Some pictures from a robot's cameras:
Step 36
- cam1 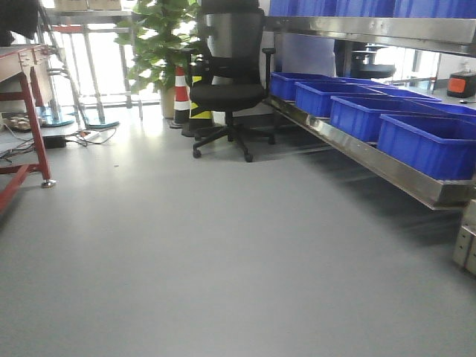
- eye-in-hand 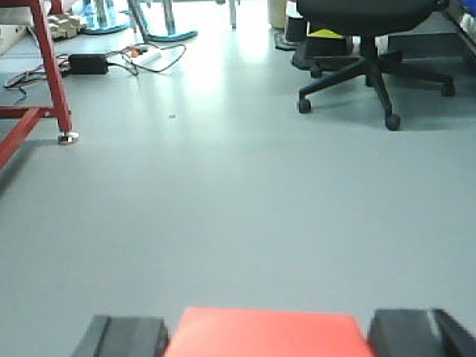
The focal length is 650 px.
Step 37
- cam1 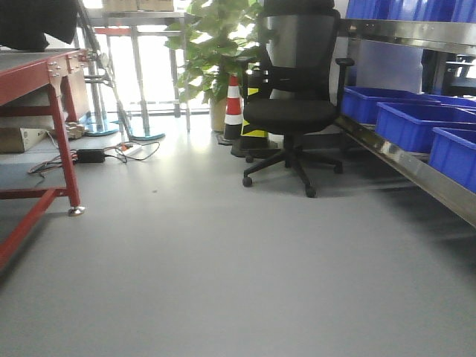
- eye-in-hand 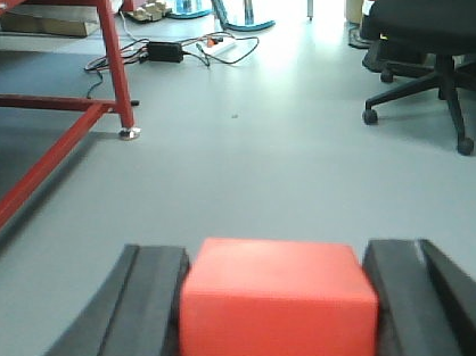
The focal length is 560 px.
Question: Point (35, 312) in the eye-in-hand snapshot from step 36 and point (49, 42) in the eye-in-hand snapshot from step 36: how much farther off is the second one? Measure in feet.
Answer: 2.1

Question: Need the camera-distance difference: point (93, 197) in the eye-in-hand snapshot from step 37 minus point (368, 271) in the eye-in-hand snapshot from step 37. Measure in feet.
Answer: 5.7

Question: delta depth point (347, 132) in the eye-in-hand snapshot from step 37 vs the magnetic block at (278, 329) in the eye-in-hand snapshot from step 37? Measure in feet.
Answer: 6.3

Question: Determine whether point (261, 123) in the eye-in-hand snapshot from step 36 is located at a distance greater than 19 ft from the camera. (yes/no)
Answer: no

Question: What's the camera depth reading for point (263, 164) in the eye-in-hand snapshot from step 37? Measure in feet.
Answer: 6.2

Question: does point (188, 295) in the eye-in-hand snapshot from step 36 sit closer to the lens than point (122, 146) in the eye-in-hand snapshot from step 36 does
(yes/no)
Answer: yes

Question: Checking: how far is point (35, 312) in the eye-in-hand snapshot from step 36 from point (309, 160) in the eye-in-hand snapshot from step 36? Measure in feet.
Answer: 3.3

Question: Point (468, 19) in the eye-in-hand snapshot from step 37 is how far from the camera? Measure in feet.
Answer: 5.6

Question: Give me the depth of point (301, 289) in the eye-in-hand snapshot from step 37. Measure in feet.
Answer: 0.3

